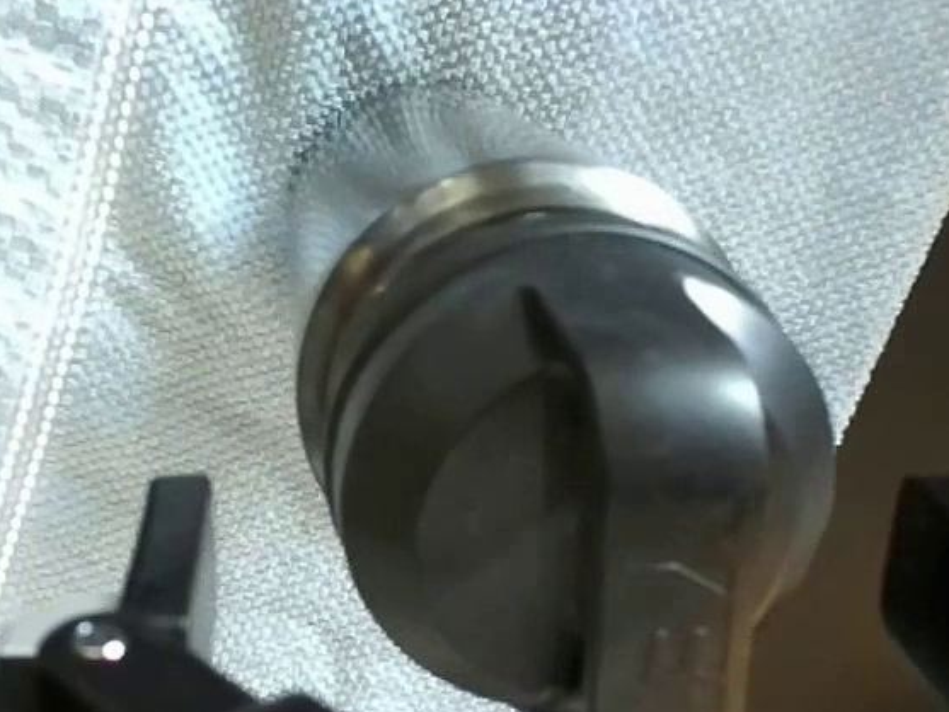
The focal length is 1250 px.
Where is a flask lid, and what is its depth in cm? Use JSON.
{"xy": [619, 469], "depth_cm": 14.4}
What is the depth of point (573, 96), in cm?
38.7
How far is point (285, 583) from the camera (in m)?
0.45
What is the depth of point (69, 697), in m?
0.11
